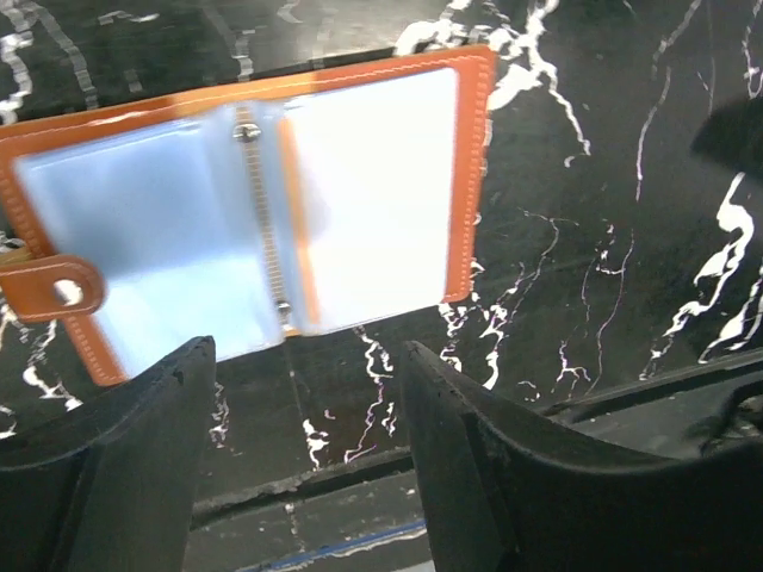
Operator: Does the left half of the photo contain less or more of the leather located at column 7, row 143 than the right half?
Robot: more
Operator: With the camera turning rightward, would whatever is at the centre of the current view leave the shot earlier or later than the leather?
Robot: later
